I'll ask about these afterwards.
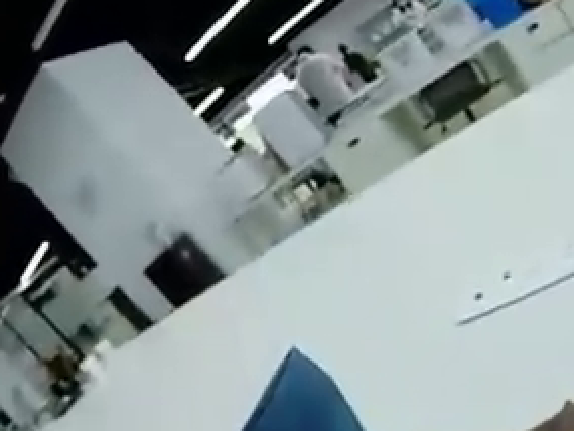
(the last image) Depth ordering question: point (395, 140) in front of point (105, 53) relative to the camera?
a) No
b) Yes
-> b
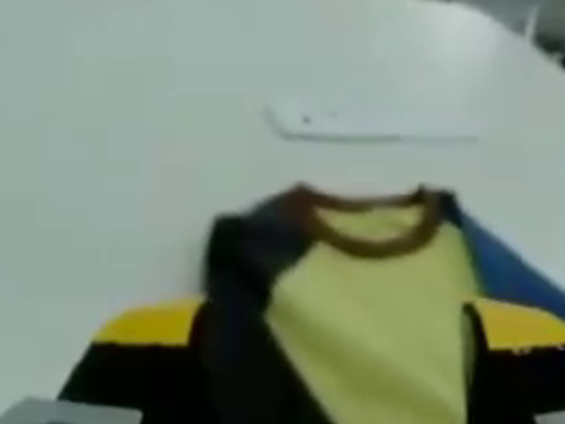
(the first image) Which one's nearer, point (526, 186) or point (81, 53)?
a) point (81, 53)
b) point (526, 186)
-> b
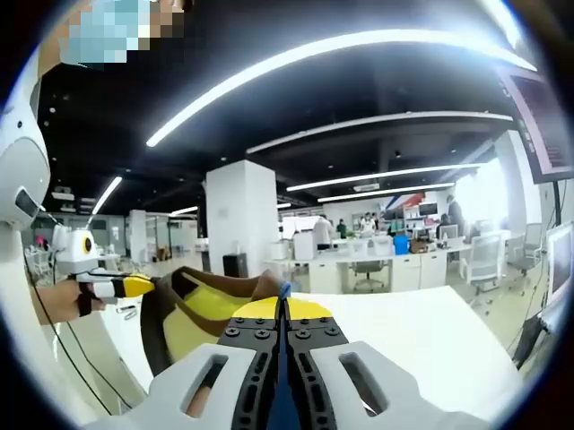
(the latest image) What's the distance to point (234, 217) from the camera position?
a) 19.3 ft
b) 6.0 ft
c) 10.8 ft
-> c
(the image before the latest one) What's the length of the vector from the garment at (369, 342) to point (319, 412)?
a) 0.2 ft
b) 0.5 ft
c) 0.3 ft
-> a
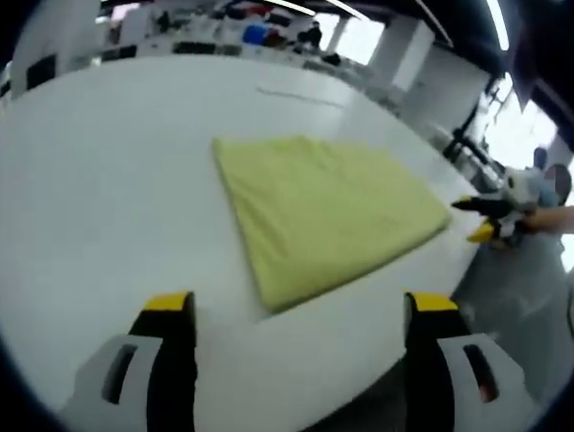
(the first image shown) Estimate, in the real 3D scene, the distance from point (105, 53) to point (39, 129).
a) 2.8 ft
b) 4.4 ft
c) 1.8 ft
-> a
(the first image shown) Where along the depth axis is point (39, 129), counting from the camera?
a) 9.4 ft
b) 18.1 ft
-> a
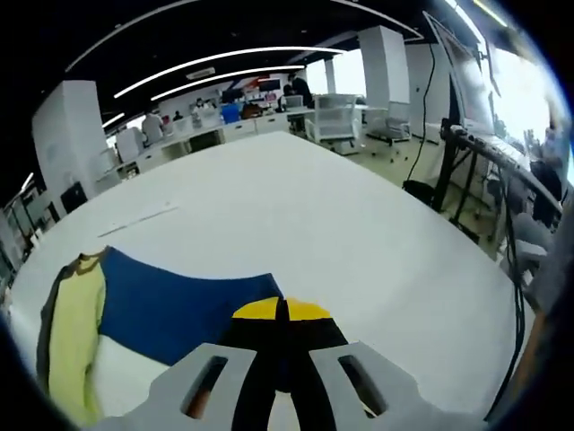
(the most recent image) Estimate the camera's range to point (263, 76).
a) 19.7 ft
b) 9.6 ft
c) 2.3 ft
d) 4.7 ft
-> a
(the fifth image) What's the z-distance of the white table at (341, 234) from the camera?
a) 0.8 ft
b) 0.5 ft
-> a
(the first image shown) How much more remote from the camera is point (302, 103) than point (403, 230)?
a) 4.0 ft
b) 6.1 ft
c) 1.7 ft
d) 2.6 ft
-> b
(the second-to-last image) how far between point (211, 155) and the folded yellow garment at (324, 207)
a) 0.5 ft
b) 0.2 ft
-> a
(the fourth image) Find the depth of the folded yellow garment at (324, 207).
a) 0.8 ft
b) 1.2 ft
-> a
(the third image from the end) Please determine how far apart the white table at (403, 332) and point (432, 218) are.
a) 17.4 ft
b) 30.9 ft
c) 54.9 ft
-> a
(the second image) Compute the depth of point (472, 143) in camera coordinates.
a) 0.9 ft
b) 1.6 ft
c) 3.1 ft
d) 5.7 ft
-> b
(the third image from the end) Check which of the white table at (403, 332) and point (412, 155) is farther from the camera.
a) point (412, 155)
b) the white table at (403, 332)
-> a
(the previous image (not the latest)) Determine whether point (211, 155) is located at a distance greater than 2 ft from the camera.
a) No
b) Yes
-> a
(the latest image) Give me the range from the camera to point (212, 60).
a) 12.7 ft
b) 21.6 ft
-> a
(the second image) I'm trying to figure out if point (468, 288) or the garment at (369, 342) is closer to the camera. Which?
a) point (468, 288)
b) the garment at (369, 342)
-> b
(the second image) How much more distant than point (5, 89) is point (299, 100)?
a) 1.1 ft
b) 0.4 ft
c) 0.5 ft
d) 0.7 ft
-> b
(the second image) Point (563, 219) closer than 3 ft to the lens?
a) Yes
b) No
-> a
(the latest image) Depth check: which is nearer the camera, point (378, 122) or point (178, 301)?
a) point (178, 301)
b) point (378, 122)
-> a
